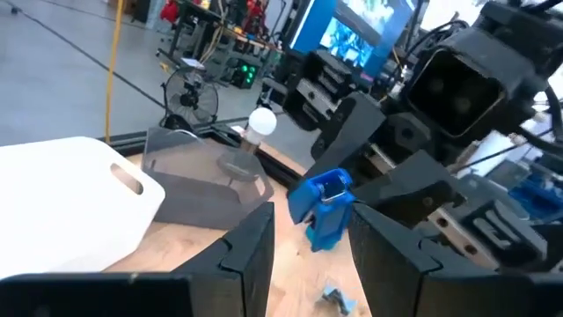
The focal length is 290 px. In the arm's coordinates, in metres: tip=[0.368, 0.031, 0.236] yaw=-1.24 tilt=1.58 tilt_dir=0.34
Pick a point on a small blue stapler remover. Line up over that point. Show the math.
Small blue stapler remover: pixel (321, 199)
Going straight down, the gripper lands at: (310, 210)
Gap right in the picture ≈ 0.000 m
Gap up in the picture ≈ -0.004 m
Picture right, in the arm's axes = (cos(yaw), sin(yaw)) = (cos(-1.24), sin(-1.24)) = (0.325, -0.946)
Picture up, in the arm's axes = (-sin(yaw), cos(yaw)) = (0.946, 0.325)
Move = gap right × picture right + gap up × picture up = 0.000 × (0.325, -0.946) + (-0.004) × (0.946, 0.325) = (-0.004, -0.001) m
Goal = tip + move = (0.368, 0.031) + (-0.004, -0.001) = (0.364, 0.030) m
Distance to move = √((-0.004)² + (-0.001)²) = 0.004 m
Lined up before the move (within 0.02 m)? 0.004 < 0.02, so yes
